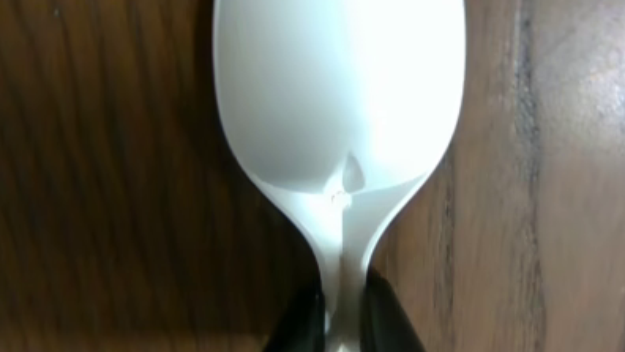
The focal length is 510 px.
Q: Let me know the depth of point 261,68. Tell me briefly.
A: Around 7.4 cm.
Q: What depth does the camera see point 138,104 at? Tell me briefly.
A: 8.1 cm.
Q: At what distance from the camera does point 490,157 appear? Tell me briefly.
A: It's about 8.2 cm away.
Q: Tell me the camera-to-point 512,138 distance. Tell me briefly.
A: The camera is 8.1 cm from point 512,138.
